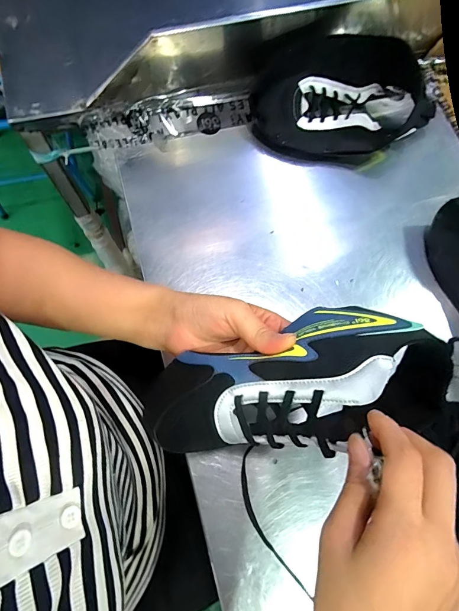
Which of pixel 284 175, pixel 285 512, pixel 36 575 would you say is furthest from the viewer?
pixel 284 175

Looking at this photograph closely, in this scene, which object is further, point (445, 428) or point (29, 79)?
point (29, 79)

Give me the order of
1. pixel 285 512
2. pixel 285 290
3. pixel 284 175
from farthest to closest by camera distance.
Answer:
pixel 284 175 > pixel 285 290 > pixel 285 512

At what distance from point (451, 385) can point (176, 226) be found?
0.350 meters

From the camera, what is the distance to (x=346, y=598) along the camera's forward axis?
0.587 feet

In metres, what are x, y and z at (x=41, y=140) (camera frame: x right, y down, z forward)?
(-0.280, -0.246, 0.524)

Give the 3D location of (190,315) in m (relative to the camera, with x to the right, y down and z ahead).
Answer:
(-0.033, 0.008, 0.299)

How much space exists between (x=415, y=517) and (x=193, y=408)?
155 millimetres

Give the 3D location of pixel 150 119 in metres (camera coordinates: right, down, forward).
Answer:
(-0.114, -0.268, 0.508)

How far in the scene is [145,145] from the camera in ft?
1.639

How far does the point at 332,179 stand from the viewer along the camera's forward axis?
1.621 feet

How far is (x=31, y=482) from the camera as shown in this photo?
196 millimetres

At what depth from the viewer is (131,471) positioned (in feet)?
1.157

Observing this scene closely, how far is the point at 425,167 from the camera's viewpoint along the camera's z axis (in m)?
0.521

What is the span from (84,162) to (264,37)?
3.069 ft

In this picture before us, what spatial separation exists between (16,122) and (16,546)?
515mm

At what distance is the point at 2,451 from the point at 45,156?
50.1 cm

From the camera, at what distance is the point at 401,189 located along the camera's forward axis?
502mm

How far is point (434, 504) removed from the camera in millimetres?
182

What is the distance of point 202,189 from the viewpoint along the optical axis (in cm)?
47.7

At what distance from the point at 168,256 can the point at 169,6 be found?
423mm

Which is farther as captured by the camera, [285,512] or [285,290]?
[285,290]

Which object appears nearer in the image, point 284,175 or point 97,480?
point 97,480
